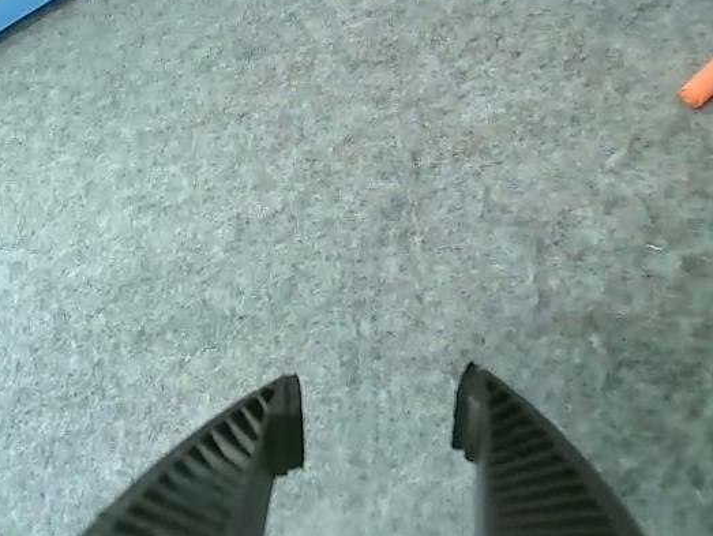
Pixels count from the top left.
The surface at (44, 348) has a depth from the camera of 25.3 cm.
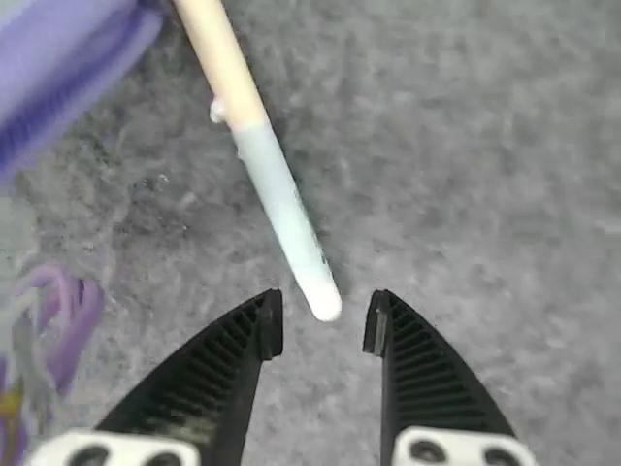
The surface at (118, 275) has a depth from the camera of 17.1 cm.
